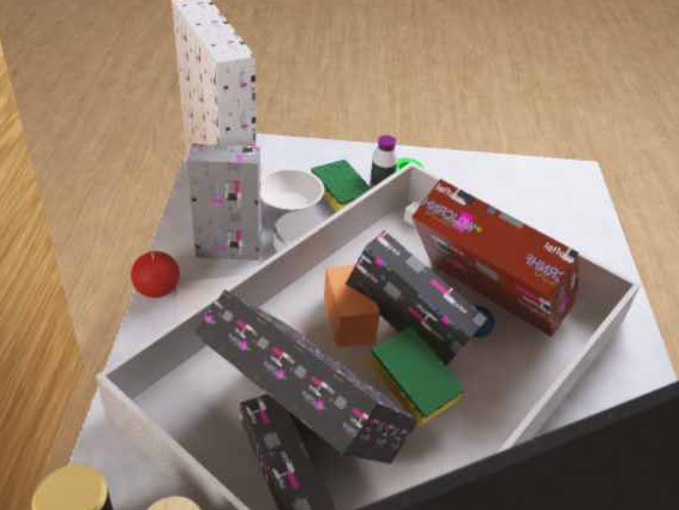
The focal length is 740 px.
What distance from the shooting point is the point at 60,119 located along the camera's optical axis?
268.0 centimetres

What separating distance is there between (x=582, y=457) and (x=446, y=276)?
2.645ft

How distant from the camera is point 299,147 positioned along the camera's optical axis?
1339 millimetres

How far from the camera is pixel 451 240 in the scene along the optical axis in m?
0.955

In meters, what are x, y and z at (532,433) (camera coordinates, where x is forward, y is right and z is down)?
(0.893, 0.232, 0.215)

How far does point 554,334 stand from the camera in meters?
1.035

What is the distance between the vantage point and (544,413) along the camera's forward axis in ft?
2.916

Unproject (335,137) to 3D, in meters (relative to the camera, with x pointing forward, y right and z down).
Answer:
(2.704, -0.016, -0.435)

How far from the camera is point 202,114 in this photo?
109.7 centimetres

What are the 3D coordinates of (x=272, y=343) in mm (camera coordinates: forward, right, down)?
(787, -71, 94)

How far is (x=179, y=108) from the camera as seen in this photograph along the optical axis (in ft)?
9.127

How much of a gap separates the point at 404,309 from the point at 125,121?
2.032 metres

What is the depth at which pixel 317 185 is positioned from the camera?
1214mm

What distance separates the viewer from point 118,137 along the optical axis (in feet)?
8.591

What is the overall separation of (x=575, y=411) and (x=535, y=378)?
2.50 inches

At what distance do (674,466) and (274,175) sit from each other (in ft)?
3.049

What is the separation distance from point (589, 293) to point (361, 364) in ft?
1.187

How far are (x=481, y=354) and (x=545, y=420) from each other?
12.2cm
